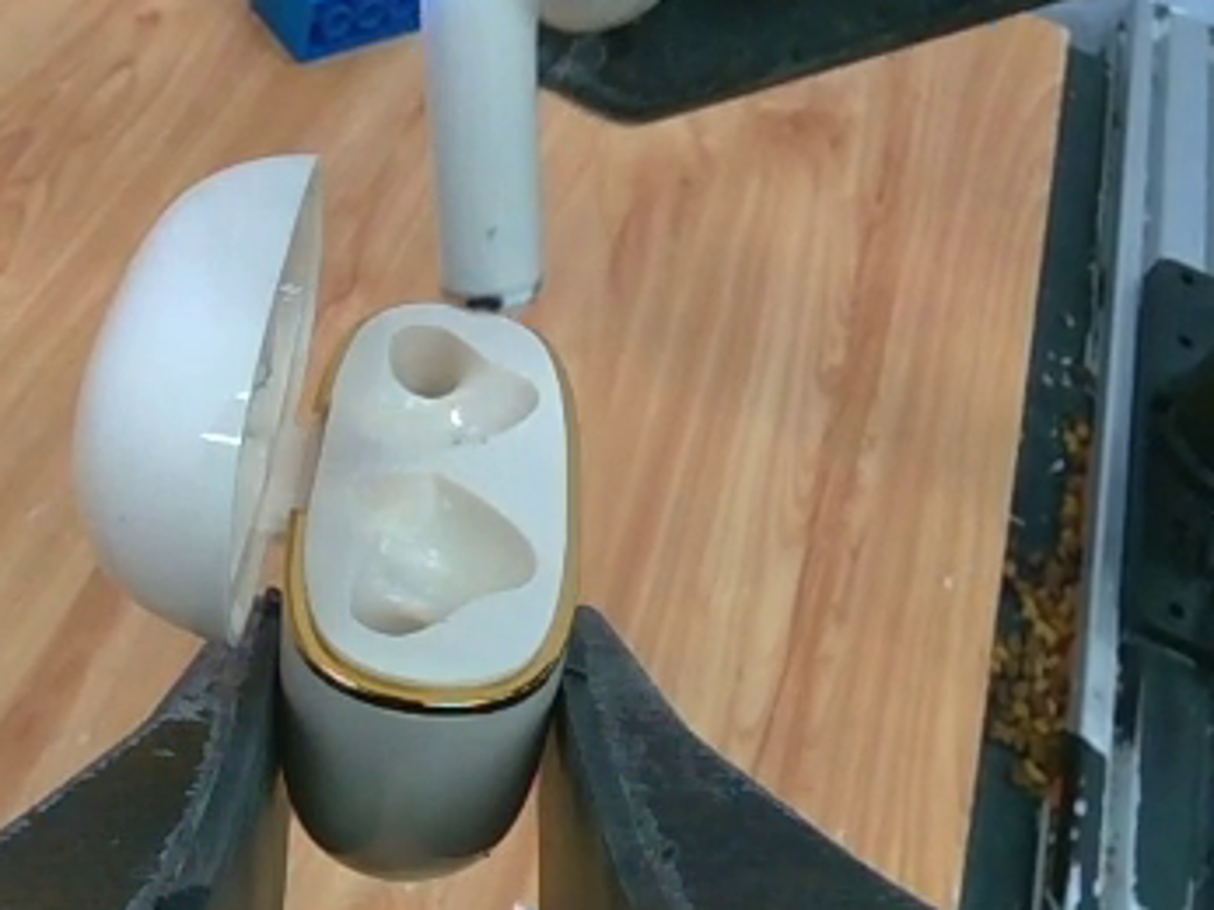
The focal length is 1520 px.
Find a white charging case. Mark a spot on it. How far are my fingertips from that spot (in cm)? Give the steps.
Where the fingertips would meet: pixel (422, 628), depth: about 14.9 cm
White charging case: pixel (404, 474), depth: about 11.9 cm
Ahead = object depth - fingertip depth = 11.9 - 14.9 = -3.0 cm
Right of the fingertips: about -0.1 cm
Down from the fingertips: about -1.6 cm
Total distance = sqrt(ahead^2 + right^2 + down^2) = sqrt((-3.0)^2 + (-0.1)^2 + (-1.6)^2) = 3.4 cm
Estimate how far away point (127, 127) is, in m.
0.553
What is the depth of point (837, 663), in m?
0.488
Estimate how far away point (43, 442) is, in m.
0.465
